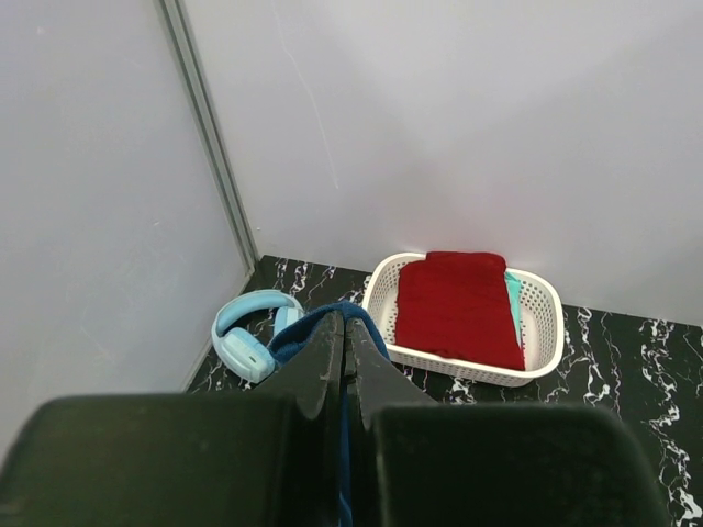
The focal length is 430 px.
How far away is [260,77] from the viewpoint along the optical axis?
69.3 cm

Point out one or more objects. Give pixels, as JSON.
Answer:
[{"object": "navy blue t-shirt", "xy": [291, 334]}]

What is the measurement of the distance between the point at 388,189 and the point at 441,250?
179mm

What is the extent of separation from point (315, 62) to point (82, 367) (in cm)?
56.6

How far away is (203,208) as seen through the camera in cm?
82.1

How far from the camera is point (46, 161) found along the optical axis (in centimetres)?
50.3

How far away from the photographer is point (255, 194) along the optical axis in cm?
89.5

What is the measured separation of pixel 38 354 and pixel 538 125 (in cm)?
75.5

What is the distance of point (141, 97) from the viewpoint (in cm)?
62.3

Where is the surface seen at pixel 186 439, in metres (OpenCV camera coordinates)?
(-0.014, 0.015, 0.036)

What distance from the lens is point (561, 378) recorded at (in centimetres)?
77.9

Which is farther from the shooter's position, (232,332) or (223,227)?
(223,227)

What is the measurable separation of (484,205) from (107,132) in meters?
0.606

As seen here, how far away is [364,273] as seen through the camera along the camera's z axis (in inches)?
38.65

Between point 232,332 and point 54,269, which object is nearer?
point 54,269

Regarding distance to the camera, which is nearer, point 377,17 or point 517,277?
point 377,17

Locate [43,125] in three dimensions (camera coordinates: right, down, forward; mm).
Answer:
(-360, -165, 492)

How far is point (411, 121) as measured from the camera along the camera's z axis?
682 millimetres
